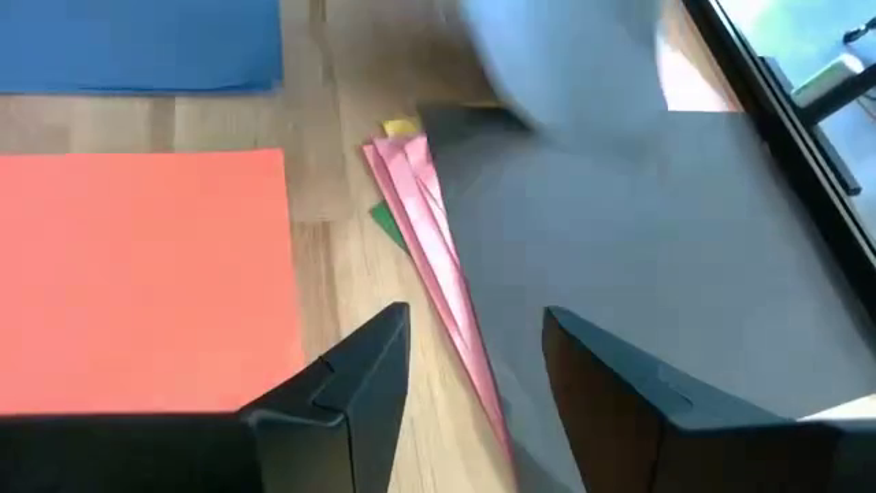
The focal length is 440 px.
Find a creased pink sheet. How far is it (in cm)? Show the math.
Pixel: (405, 192)
Edge pixels: (391, 138), (503, 417)
Apparent size = √((503 - 391)² + (417 - 138)²) = 301 px
True size ≈ 16.9 cm
Distance = focal length × true size / apparent size = 440 × 16.9 / 301 = 24.7 cm
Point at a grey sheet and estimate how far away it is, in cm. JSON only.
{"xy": [661, 240], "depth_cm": 29.7}
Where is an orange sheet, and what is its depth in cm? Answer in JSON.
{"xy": [151, 323], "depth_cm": 19.2}
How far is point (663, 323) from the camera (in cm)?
27.0
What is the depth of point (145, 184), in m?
0.216
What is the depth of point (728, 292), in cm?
29.5
